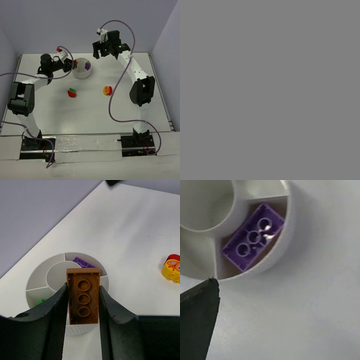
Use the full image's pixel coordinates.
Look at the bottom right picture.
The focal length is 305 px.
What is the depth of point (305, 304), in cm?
36.4
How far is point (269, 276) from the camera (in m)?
0.371
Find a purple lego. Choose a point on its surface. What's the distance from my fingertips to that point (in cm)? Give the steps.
Where the fingertips would meet: at (291, 286), depth: about 14.9 cm
Purple lego: at (252, 239), depth: about 29.9 cm
Forward = object depth - fingertip depth = 29.9 - 14.9 = 15.0 cm
Right of the fingertips: about -4.4 cm
Down from the fingertips: about -2.8 cm
Distance = sqrt(forward^2 + right^2 + down^2) = sqrt(15.0^2 + (-4.4)^2 + (-2.8)^2) = 15.9 cm
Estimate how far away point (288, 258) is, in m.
0.370
